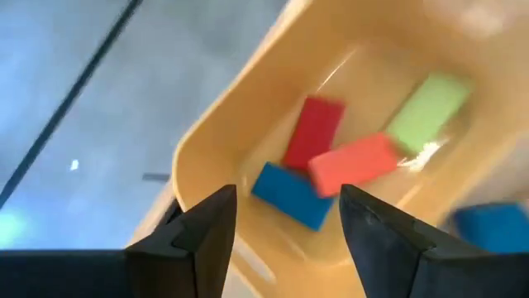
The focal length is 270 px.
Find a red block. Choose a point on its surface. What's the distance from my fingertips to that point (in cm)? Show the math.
Where the fingertips would meet: pixel (291, 198), depth ~ 11.0 cm
Red block: pixel (314, 131), depth ~ 20.4 cm
Forward = object depth - fingertip depth = 20.4 - 11.0 = 9.4 cm
Right of the fingertips ~ 2.7 cm
Down from the fingertips ~ -3.4 cm
Total distance = sqrt(forward**2 + right**2 + down**2) = sqrt(9.4**2 + 2.7**2 + (-3.4)**2) = 10.4 cm
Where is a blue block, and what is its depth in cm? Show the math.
Position in the image: (291, 194)
Edges: (259, 174), (326, 214)
Size in the image = sqrt((326 - 259)**2 + (214 - 174)**2) = 78 px
Actual size ~ 5.8 cm
Distance from the camera = focal length * actual size / size in the image = 270 * 5.8 / 78 = 20.1 cm
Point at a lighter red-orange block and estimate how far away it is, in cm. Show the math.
Position in the image: (355, 162)
Edges: (311, 181), (395, 147)
Size in the image = sqrt((395 - 311)**2 + (181 - 147)**2) = 91 px
Actual size ~ 6.2 cm
Distance from the camera = focal length * actual size / size in the image = 270 * 6.2 / 91 = 18.4 cm
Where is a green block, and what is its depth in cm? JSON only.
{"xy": [428, 111], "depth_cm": 18.8}
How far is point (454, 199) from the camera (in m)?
0.147
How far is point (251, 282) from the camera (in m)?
0.138
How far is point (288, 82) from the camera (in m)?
0.203
